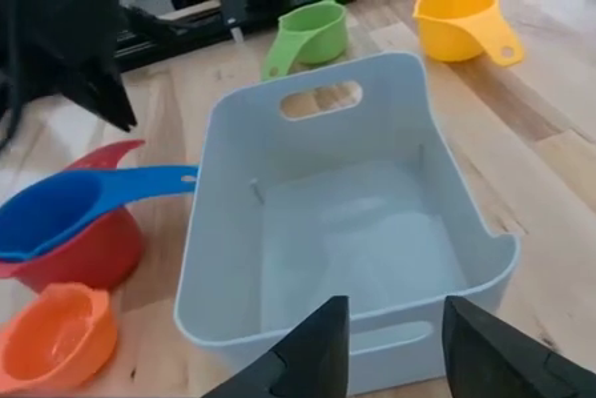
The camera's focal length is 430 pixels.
Q: In the image from the wrist camera, what shift lines the gripper up on the yellow cup @ (x=464, y=28)? Round it. Reply in plain English.
A: 3 in to the right and 4 in up, roughly.
Q: Determine the axial distance between the fingertips and the yellow cup @ (x=464, y=28). Round it. Reply in plain English.
A: 13 in.
Q: Is the tool tip closer to the red cup @ (x=95, y=260) or the light blue measuring cup @ (x=51, y=210)? Reply in plain English.
A: The red cup is the nearer one.
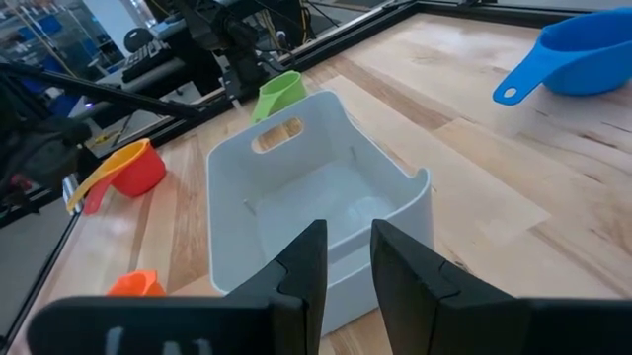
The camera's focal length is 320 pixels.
Q: In the image from the wrist camera, what shift lines the gripper up on the dark blue measuring cup @ (x=578, y=60)? Round it. Reply in plain English.
A: 8 in to the right and 2 in up, roughly.
Q: Determine the axial distance between the fingertips and the green cup @ (x=275, y=102). Round it. Reply in plain English.
A: 16 in.
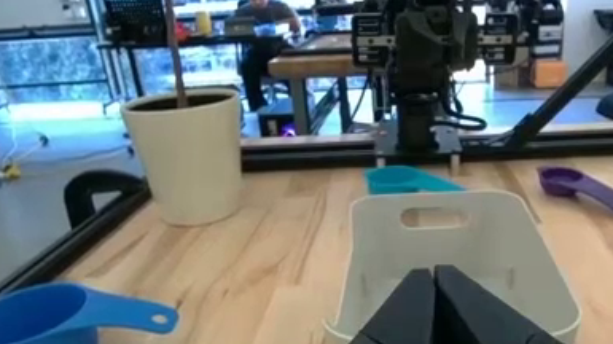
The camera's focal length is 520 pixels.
Q: In the image from the wrist camera, what shift lines the gripper up on the blue cup @ (x=53, y=335)? Round it. Reply in plain English.
A: 9 in to the left and 6 in down, roughly.
Q: Determine the axial distance between the fingertips and the blue cup @ (x=53, y=335). Round it. Reply in plain English.
A: 8 in.
